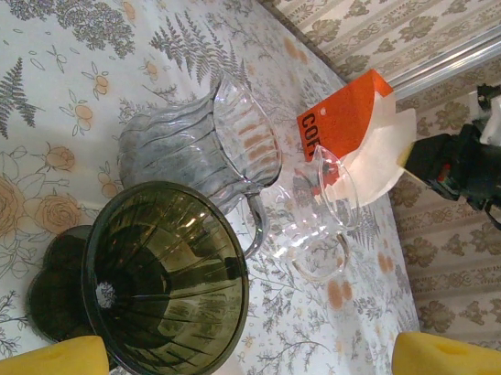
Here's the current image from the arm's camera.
Q: In a top-to-bottom list of what's in the photo, would the grey ribbed dripper at (195, 151) be placed ahead of the dark green dripper at (168, 279)?
1. no
2. yes
A: 2.
Q: With scissors working down from the picture's top, which of the dark green dripper at (168, 279) or the grey ribbed dripper at (195, 151) do they reach first?
1. the dark green dripper
2. the grey ribbed dripper
A: 2.
